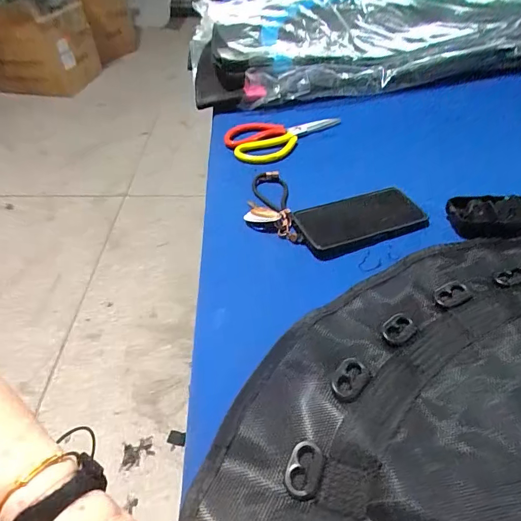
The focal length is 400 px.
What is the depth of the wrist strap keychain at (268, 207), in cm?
54.1
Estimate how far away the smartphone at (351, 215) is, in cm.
51.9
